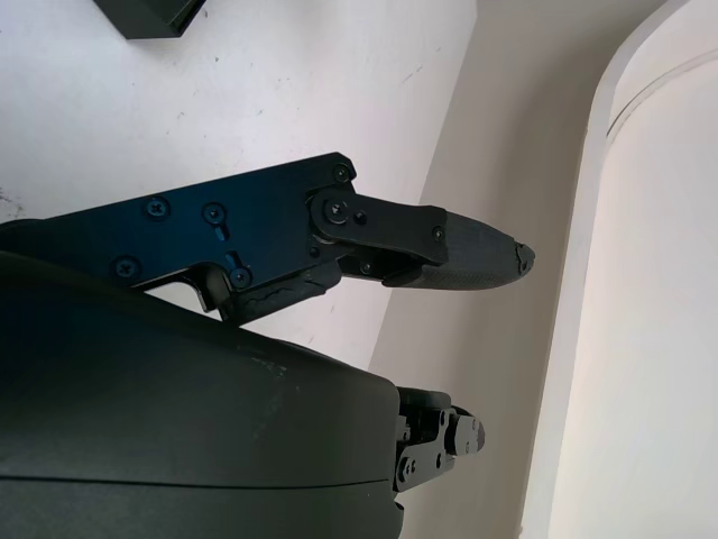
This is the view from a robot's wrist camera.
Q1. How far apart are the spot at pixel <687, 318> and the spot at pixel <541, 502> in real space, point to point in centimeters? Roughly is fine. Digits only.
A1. 44

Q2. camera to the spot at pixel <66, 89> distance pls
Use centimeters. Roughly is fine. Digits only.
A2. 21

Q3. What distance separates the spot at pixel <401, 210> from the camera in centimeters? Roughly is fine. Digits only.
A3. 9

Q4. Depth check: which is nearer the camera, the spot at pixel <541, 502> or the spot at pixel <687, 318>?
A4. spot at pixel <541, 502>

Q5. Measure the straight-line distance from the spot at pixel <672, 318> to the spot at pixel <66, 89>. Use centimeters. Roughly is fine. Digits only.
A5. 91

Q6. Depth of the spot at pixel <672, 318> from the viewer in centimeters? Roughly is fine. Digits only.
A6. 78

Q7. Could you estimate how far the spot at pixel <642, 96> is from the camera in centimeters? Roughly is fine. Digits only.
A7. 91

